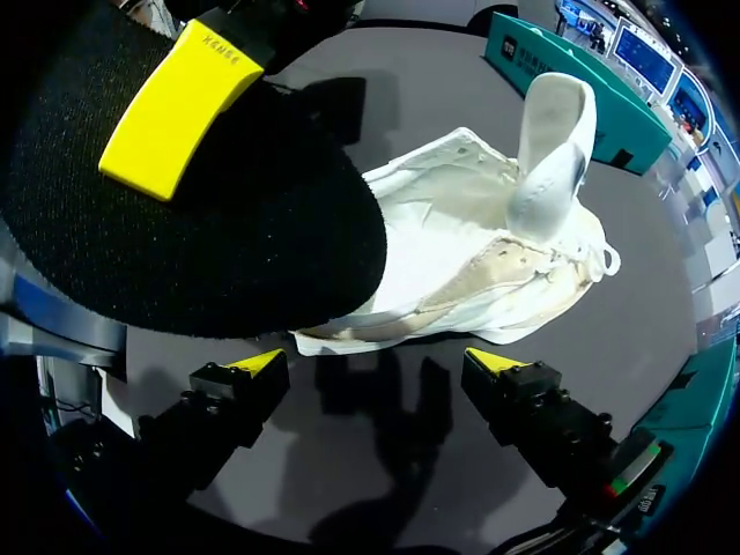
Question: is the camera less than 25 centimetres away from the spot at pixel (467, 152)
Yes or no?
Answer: yes

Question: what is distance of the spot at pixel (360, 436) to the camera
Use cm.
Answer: That's 15.2 centimetres.

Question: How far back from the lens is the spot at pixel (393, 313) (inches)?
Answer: It's about 3.9 inches away.

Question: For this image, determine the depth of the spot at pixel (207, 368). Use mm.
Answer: It's roughly 67 millimetres from the lens.

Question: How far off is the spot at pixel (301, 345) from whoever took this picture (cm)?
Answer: Roughly 16.0 centimetres.

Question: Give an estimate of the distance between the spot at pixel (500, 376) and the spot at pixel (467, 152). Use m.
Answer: Just about 0.099 metres.

